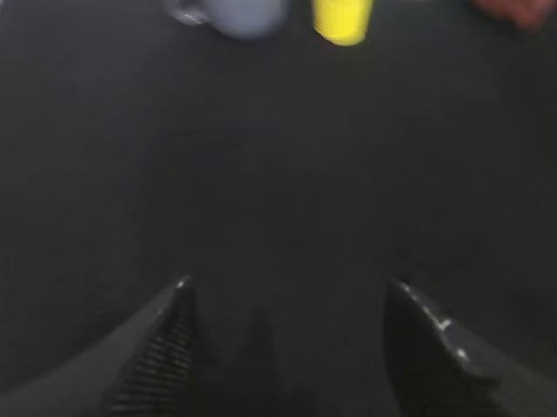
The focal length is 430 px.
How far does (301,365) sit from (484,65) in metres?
0.320

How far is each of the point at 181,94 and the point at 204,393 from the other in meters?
0.257

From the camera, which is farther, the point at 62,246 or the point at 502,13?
the point at 502,13

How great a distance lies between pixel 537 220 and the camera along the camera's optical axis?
0.998 ft

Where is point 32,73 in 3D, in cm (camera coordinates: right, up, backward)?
(-23.7, 11.6, -41.6)

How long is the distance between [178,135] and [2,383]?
0.689 feet

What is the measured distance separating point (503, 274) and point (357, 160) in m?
0.130

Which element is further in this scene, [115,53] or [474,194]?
[115,53]

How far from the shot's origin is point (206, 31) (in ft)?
1.464

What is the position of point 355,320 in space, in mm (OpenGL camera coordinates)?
(48, -78, -267)

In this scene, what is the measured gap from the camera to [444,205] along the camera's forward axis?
31.4 cm

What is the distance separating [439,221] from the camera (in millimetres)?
306

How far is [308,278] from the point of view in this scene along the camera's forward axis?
0.284 meters

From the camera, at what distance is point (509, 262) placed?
0.286 m

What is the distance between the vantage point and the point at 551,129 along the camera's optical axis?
0.352 m

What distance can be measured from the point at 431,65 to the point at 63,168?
0.337 m

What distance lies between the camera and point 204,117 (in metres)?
0.374

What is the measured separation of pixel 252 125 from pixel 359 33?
0.531 ft

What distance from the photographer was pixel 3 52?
0.437m

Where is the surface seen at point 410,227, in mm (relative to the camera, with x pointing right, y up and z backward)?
(93, -23, -304)

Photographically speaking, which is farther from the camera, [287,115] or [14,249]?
[287,115]
